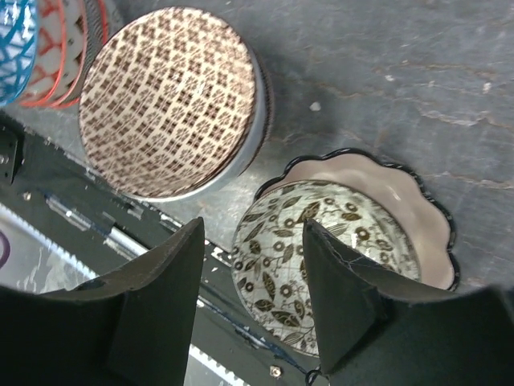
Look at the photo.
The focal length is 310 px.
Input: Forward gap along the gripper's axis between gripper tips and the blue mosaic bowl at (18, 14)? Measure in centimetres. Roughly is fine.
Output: 19 cm
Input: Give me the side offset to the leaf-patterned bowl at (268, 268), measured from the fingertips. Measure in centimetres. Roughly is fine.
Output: 1 cm right
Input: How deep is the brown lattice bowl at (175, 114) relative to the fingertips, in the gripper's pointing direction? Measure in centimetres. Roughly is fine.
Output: 11 cm
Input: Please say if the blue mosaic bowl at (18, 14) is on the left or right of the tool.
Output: left
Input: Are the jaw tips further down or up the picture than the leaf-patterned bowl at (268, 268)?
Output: up
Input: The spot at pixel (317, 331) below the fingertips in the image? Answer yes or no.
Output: yes
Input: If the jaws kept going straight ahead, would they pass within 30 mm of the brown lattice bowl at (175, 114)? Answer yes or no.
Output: no
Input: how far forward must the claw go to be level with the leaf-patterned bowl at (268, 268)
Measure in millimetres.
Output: 25 mm
